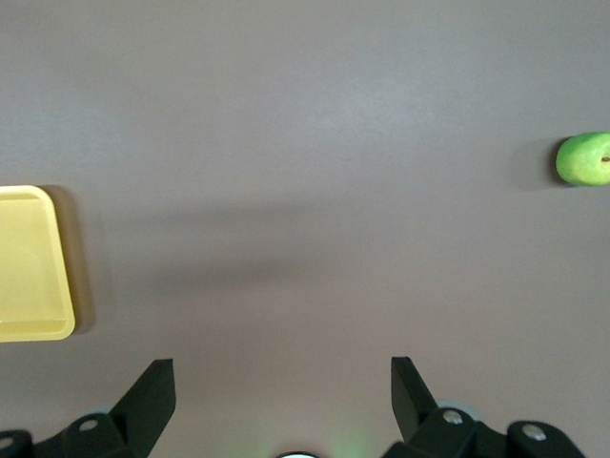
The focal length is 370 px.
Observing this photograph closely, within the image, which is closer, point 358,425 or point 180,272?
point 180,272

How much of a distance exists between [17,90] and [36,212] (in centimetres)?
19.0

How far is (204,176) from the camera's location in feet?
1.931

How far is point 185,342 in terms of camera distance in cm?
65.0

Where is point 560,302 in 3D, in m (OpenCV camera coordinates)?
(0.431, 0.123, 0.620)

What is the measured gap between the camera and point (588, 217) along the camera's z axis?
1.934 feet

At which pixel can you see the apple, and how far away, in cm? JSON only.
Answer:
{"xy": [583, 158], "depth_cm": 51.5}

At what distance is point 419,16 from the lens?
0.535m

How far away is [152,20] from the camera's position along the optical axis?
1.782 ft

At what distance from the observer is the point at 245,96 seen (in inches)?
22.17

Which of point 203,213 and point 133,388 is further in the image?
point 203,213

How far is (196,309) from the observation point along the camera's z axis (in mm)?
636

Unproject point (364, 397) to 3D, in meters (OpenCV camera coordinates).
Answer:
(0.104, 0.302, 0.666)

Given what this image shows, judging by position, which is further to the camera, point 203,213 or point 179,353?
point 179,353

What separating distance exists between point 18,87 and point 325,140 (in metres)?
0.482

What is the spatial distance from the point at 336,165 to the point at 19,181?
1.693ft

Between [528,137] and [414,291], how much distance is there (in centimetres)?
30.1

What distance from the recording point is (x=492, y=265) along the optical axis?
61.0cm
